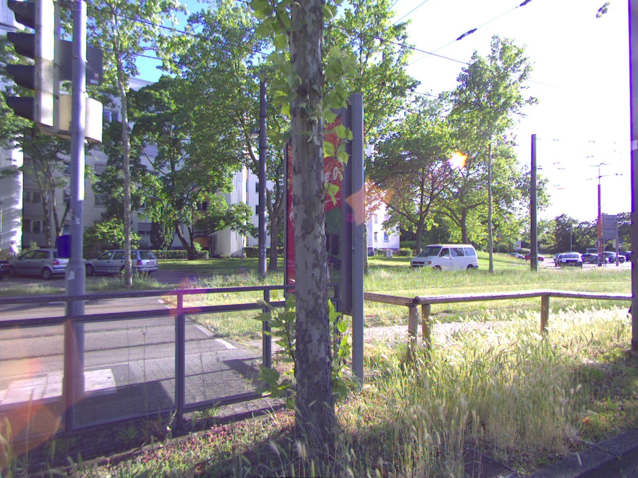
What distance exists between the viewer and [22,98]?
310 centimetres

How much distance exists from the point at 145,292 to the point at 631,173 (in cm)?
1125

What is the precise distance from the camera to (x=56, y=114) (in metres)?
3.54

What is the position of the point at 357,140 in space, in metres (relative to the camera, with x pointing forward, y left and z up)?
(3.70, -0.36, 0.89)

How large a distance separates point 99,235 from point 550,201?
40374 mm

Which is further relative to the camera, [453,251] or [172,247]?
[172,247]

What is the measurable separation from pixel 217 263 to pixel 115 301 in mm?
18773

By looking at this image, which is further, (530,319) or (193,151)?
(193,151)

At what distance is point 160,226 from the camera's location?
38004 mm

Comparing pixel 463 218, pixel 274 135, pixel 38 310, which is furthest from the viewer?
pixel 463 218

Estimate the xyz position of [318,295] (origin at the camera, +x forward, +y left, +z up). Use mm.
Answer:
(4010, 10, -556)

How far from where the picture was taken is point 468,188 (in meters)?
35.9

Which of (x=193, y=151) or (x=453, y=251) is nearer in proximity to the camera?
(x=193, y=151)

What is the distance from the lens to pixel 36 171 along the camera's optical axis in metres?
28.6

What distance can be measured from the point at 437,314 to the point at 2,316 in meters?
8.78

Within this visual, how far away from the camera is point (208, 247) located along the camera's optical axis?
4558cm

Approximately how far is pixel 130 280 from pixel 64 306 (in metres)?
4.33

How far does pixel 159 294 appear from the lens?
434 inches

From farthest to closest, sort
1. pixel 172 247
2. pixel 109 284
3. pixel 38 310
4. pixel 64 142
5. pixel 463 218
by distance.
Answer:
pixel 463 218 → pixel 172 247 → pixel 109 284 → pixel 38 310 → pixel 64 142

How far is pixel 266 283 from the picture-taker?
3.12 meters

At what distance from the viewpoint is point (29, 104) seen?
320 cm

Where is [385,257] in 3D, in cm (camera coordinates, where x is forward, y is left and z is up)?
(4618, -767, -205)

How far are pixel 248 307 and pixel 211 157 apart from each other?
1656 centimetres
